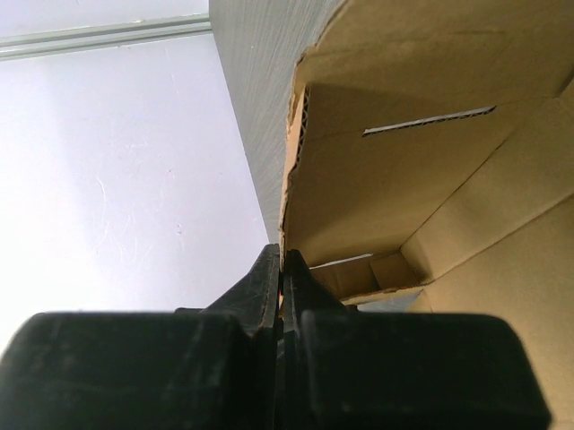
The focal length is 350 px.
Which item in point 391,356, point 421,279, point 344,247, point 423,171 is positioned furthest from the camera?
point 421,279

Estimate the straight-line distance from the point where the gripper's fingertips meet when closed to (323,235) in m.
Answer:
0.021

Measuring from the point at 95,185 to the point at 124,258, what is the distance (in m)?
0.157

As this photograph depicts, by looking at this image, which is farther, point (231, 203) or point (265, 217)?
point (231, 203)

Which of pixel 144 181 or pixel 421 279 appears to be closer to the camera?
pixel 421 279

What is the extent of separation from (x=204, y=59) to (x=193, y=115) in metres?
0.128

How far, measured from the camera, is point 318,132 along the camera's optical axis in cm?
8.9

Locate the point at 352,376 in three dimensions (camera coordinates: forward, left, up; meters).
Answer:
(0.031, -0.006, -0.014)

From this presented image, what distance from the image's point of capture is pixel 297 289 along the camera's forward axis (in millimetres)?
97

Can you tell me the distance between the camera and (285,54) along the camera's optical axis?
328 millimetres

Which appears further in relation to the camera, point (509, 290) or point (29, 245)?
point (29, 245)

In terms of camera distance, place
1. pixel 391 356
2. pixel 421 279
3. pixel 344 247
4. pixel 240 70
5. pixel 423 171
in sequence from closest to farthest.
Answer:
pixel 391 356
pixel 423 171
pixel 344 247
pixel 421 279
pixel 240 70

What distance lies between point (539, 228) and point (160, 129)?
0.728 meters

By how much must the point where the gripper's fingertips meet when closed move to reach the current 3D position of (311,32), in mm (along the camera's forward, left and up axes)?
(112, -20, 154)

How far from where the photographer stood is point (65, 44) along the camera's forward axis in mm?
692

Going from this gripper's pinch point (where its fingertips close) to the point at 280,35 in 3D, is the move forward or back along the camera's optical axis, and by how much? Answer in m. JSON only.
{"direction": "forward", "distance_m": 0.179}

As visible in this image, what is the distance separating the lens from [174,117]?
0.740 meters

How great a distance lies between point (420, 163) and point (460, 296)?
0.090 m

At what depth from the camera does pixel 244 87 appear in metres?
0.550

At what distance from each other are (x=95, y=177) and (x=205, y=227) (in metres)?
0.241

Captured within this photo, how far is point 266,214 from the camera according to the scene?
642mm

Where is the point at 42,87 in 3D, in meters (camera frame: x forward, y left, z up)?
(0.691, 0.489, 0.254)

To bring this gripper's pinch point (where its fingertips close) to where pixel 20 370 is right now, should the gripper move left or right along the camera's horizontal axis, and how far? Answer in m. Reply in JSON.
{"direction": "left", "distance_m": 0.021}

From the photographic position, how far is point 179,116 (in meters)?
0.742

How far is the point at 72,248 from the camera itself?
2.251 ft

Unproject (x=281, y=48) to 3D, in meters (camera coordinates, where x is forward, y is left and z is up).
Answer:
(0.335, 0.007, 0.159)

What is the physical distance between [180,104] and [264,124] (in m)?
0.342
